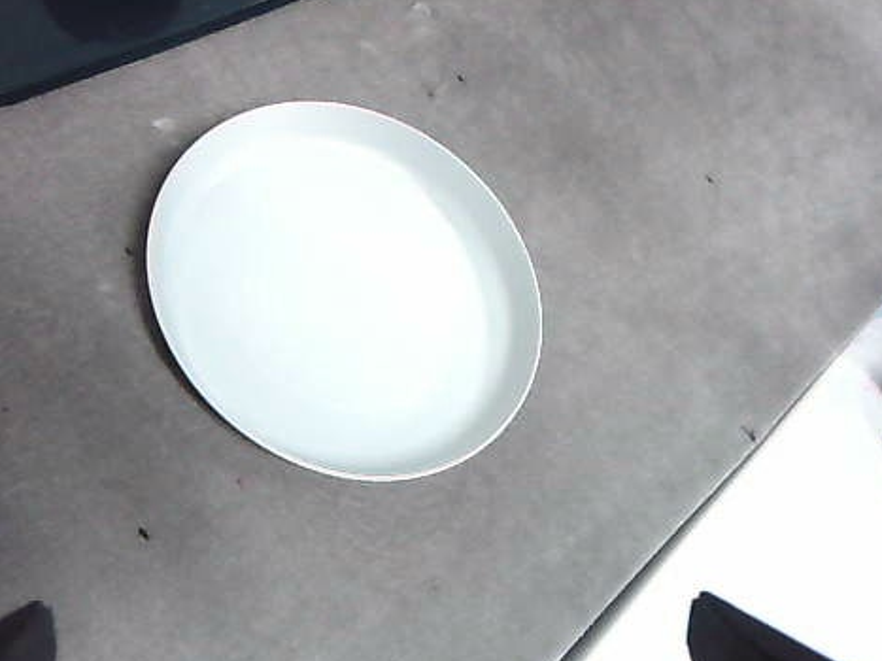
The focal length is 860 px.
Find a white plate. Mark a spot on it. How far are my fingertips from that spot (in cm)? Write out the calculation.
Where the fingertips would meet: pixel (381, 620), depth ≈ 12.3 cm
White plate: pixel (342, 276), depth ≈ 40.1 cm
Forward = object depth − fingertip depth = 40.1 − 12.3 = 27.8 cm
Right of the fingertips ≈ -1.6 cm
Down from the fingertips ≈ -9.4 cm
Straight-line distance = √(forward² + right² + down²) = √(27.8² + (-1.6)² + (-9.4)²) = 29.4 cm
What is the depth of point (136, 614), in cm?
32.5
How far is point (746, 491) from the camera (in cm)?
45.4
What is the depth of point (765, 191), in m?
0.537
